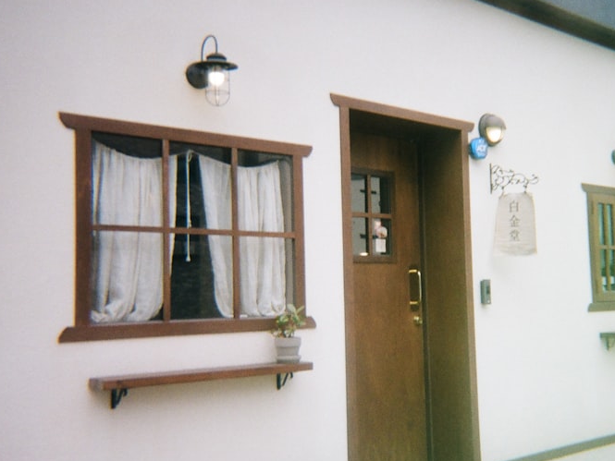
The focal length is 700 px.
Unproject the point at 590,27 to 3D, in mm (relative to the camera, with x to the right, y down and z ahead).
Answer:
(2975, -2143, 7173)

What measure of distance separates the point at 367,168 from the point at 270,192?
4.30 ft

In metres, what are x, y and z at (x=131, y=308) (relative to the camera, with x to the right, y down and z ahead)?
(-1.06, 0.47, 4.32)

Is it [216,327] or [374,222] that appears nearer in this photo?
[216,327]

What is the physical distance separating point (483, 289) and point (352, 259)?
4.22ft

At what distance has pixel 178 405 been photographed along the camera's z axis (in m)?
4.31

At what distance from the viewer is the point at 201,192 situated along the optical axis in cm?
464

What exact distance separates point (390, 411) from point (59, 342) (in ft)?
9.61

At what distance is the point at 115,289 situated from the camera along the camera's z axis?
14.0 feet

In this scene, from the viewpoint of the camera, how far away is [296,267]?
4.92 m

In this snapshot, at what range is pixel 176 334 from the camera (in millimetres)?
4363

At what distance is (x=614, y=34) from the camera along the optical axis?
7376 mm

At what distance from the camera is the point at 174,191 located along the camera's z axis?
14.9ft

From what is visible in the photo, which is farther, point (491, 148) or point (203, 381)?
point (491, 148)

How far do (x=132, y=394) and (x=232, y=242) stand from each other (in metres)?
1.15

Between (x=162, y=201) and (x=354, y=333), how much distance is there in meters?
1.77

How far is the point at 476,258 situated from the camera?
6.01m

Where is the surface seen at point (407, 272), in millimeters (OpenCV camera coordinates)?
(887, 378, 6155)

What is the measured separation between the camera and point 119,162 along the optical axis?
14.3ft

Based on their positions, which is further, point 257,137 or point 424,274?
point 424,274

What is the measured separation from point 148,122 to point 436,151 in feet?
9.25
